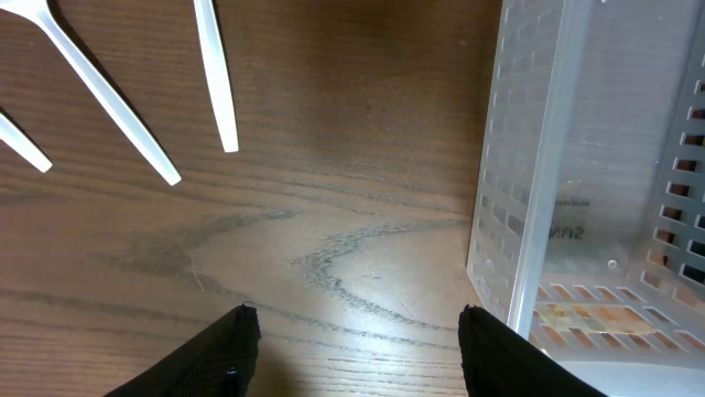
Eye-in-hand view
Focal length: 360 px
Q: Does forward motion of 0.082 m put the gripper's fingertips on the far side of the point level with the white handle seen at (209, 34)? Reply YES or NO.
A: NO.
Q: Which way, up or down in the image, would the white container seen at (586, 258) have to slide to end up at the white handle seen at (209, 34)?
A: up
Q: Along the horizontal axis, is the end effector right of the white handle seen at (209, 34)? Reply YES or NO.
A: YES.
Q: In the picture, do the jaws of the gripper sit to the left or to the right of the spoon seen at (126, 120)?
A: right
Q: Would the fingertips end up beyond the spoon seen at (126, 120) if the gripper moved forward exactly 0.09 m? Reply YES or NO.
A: NO.
